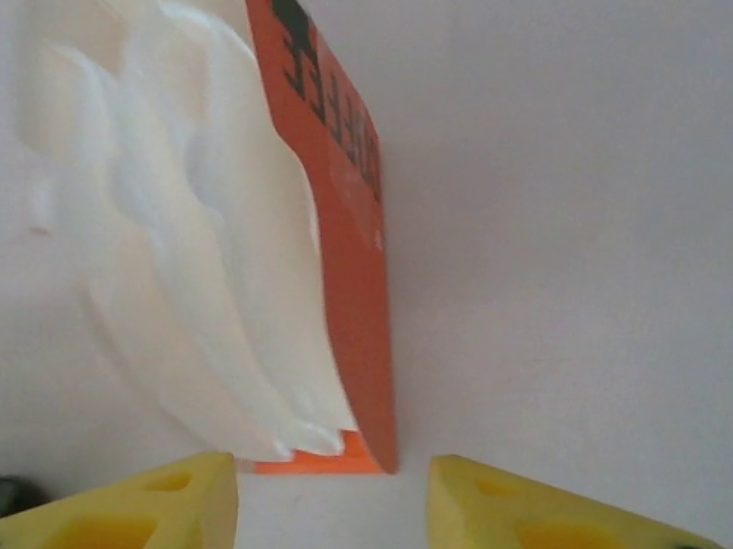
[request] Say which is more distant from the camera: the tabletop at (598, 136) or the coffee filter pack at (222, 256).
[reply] the tabletop
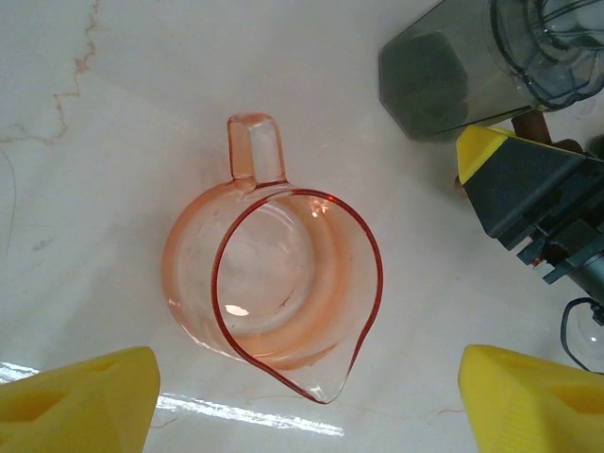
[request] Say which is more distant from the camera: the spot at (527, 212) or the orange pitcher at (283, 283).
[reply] the orange pitcher at (283, 283)
